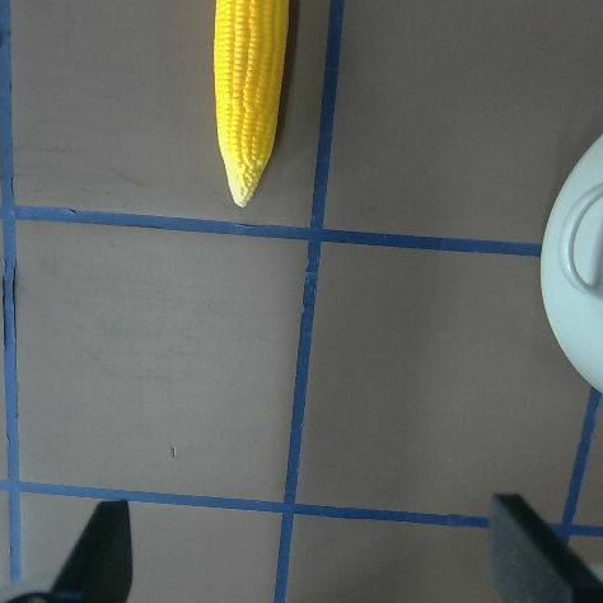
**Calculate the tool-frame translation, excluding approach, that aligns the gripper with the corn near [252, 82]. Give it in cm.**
1.7 centimetres to the left; 17.6 centimetres up

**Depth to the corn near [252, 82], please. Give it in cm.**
Around 38.7 centimetres

